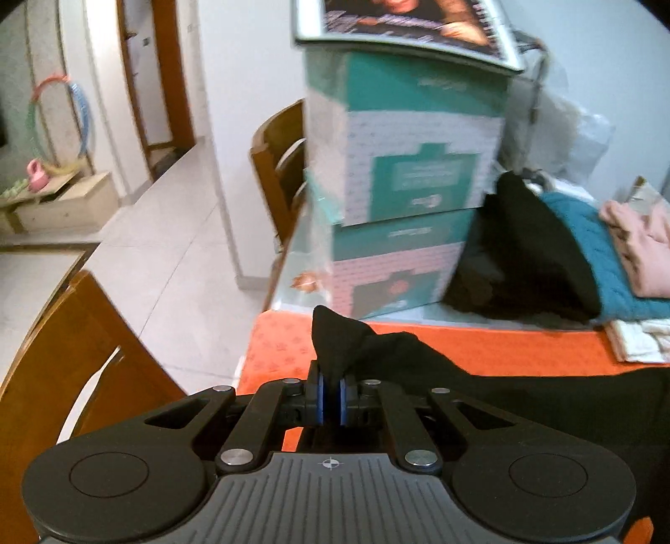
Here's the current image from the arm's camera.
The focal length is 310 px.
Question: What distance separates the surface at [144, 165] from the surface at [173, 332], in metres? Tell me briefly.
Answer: From the surface at [144, 165] to the surface at [173, 332] it is 1.794 metres.

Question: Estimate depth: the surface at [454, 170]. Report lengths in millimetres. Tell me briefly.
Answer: In camera coordinates, the surface at [454, 170] has a depth of 257 millimetres.

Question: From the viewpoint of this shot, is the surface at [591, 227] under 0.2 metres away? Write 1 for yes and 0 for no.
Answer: 0

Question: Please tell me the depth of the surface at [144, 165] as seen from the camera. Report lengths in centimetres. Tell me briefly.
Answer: The surface at [144, 165] is at a depth of 220.1 centimetres.

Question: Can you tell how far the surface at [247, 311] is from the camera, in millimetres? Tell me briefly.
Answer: The surface at [247, 311] sits 1390 millimetres from the camera.

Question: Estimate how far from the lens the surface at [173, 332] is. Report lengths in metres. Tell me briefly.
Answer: In this image, the depth of the surface at [173, 332] is roughly 1.297 metres.

